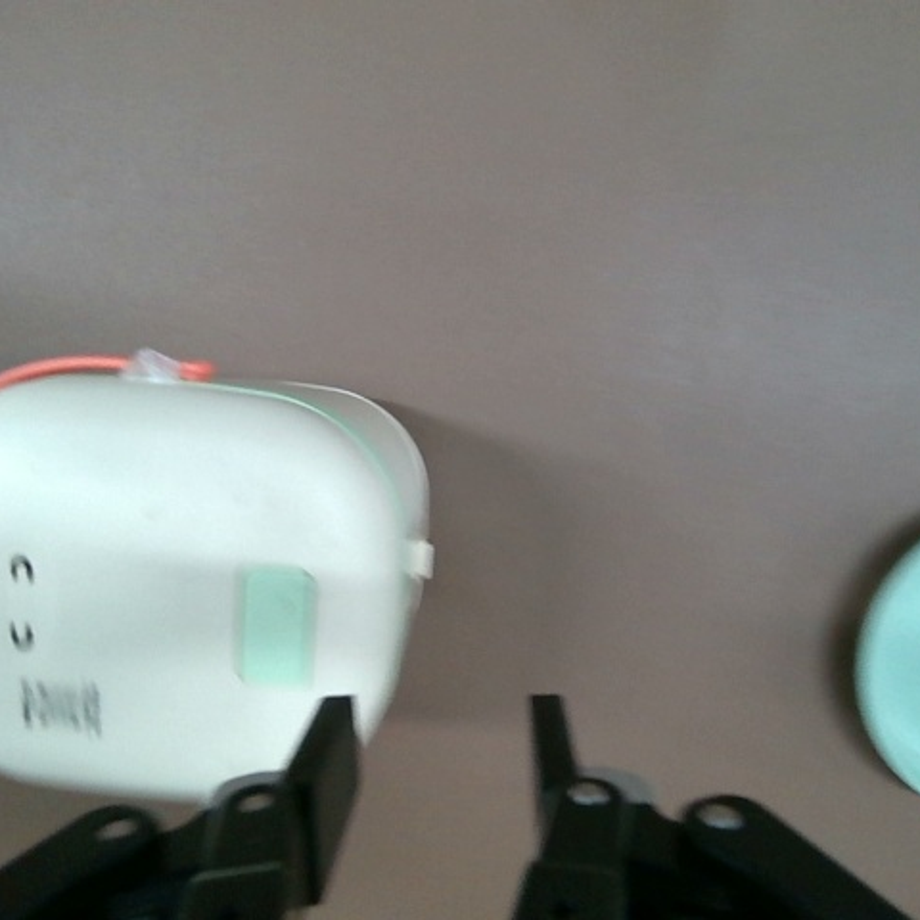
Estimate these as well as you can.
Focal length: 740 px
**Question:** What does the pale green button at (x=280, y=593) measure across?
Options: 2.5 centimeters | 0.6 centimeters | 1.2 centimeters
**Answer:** 2.5 centimeters

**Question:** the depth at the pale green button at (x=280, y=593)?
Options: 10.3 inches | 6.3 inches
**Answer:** 10.3 inches

